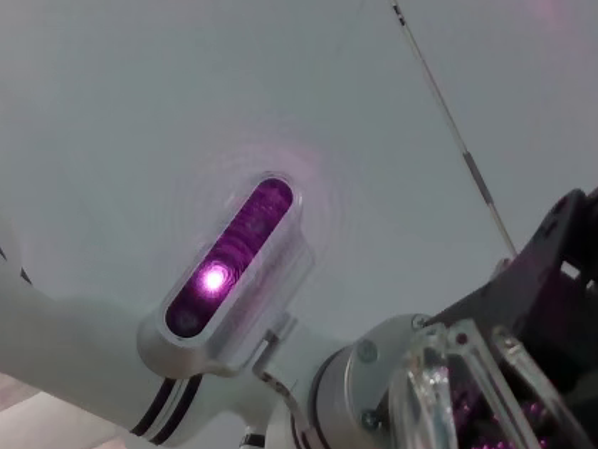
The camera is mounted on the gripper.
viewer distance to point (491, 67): 652mm
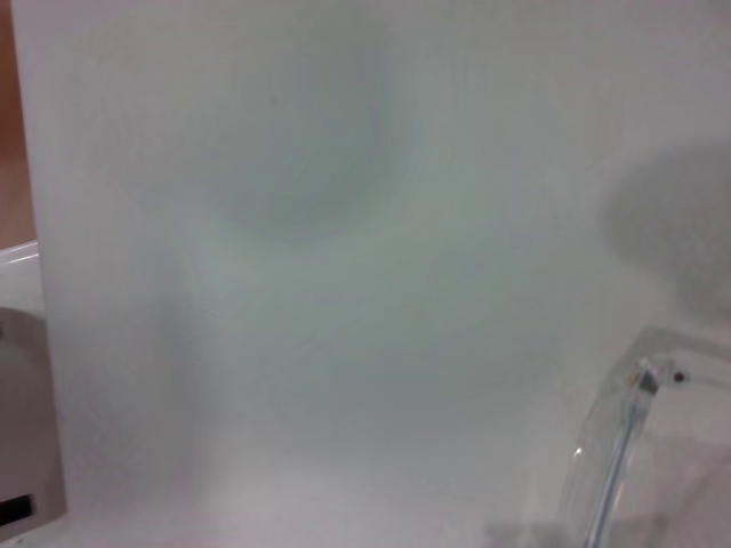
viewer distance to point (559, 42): 218mm
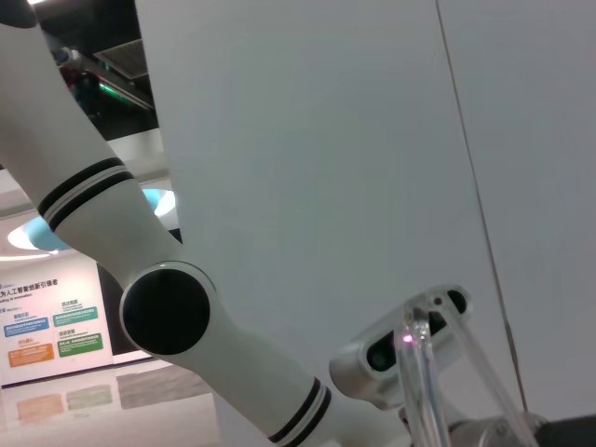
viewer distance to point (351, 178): 692mm
